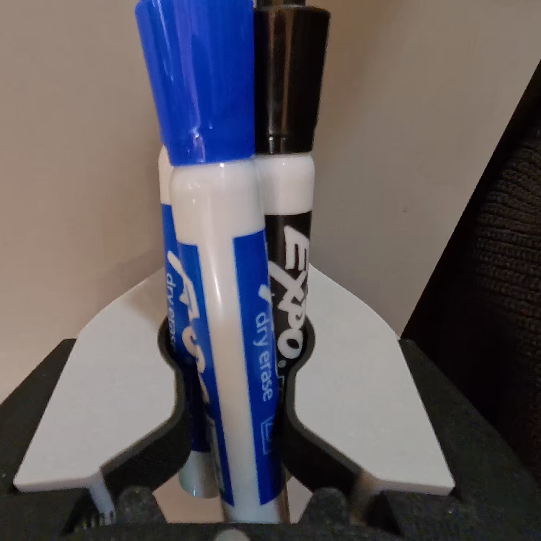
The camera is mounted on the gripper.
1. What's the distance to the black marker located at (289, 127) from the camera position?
It's 0.073 meters away.
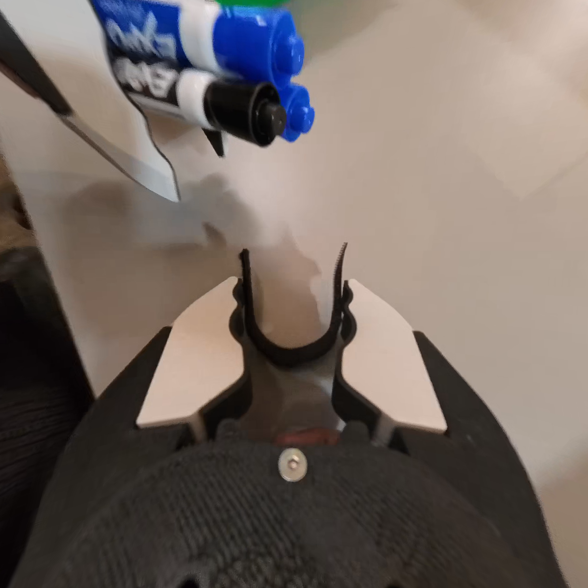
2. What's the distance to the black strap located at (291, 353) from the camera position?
It's 0.153 meters away.
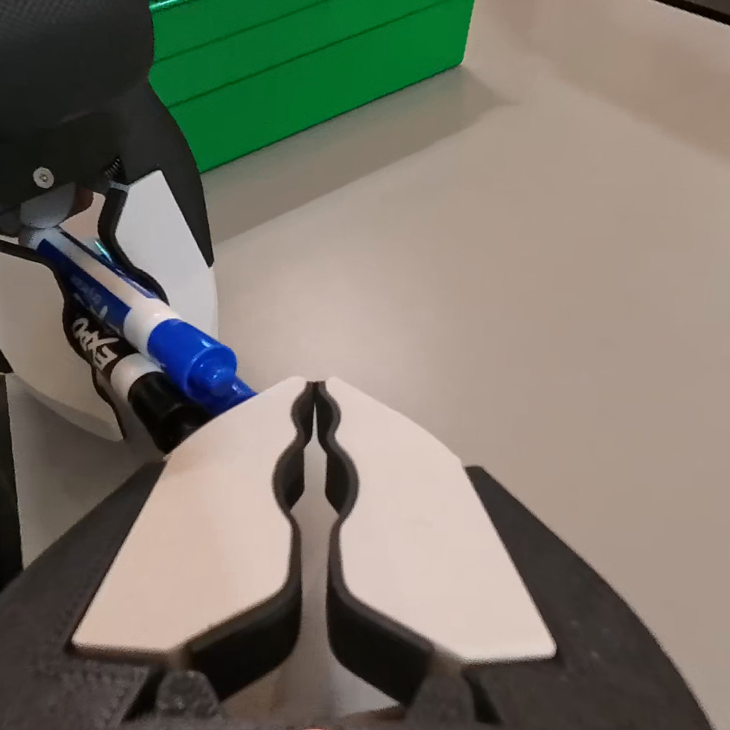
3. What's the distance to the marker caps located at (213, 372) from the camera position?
It's 0.138 meters away.
